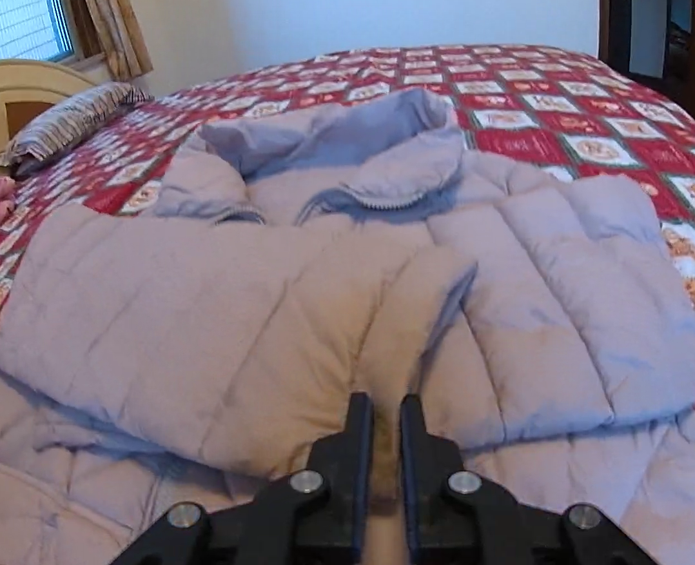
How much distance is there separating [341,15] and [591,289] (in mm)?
2083

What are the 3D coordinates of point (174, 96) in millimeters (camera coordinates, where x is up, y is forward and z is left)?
(673, 1223, 633)

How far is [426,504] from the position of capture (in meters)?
0.07

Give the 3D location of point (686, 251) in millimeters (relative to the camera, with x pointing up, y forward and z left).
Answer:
(28, 217, -252)

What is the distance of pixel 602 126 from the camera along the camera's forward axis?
0.41 m

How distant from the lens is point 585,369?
5.14 inches

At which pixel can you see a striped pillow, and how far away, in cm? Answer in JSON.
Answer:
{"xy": [70, 129], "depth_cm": 101.8}

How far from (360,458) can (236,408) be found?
0.07 metres

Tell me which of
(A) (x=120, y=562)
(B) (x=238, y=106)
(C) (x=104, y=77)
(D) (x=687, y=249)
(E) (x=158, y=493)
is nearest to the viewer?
(A) (x=120, y=562)

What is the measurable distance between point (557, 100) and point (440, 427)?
1.927 feet

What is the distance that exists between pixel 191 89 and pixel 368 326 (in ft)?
4.66

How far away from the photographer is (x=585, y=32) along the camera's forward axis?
154.0 centimetres

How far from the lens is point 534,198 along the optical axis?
0.709ft

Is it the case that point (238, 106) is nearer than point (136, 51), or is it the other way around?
point (238, 106)

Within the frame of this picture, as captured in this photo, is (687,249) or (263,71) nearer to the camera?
(687,249)

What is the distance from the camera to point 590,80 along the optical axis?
58.9cm

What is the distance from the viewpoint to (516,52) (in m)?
0.87

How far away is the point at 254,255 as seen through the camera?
0.601 ft

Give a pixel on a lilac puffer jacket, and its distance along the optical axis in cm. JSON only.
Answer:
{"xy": [327, 317], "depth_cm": 14.7}
